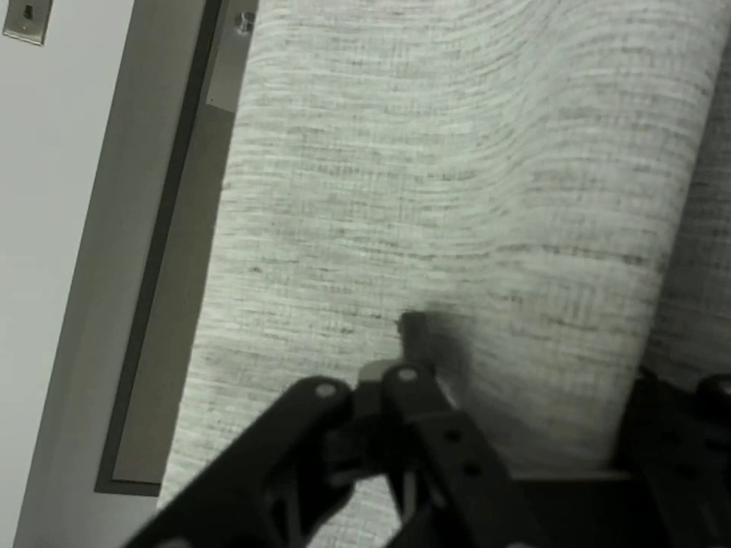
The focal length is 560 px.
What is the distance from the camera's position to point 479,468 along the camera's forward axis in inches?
3.50

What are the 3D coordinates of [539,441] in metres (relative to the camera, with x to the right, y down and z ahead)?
(0.036, 0.035, 0.115)

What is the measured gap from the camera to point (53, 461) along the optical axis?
4.164 ft

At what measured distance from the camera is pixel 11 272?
3.692 ft

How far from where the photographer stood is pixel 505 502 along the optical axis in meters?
0.078

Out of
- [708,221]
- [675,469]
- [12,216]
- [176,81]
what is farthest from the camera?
[176,81]

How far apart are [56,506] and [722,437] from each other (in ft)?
5.072

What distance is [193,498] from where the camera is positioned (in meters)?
0.090

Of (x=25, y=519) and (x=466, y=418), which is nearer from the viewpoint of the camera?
(x=466, y=418)

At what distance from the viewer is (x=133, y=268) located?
4.767 ft

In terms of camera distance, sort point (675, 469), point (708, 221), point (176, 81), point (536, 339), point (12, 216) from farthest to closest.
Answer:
1. point (176, 81)
2. point (12, 216)
3. point (708, 221)
4. point (536, 339)
5. point (675, 469)

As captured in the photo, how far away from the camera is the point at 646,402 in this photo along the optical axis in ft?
0.364

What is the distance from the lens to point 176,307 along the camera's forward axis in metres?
1.539

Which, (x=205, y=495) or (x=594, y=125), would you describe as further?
(x=594, y=125)

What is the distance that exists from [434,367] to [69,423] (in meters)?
1.391

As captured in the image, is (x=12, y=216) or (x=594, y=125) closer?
(x=594, y=125)

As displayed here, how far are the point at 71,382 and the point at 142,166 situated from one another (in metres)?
0.526

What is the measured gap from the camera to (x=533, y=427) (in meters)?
0.116

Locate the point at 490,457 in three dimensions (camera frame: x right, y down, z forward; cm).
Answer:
(2.1, 3.0, 9.1)

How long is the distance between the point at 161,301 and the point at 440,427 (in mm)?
1533

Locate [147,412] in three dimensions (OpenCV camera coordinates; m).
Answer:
(-0.589, 0.374, 1.528)

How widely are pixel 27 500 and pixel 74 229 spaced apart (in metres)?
0.581

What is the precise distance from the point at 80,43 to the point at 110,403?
0.881 meters
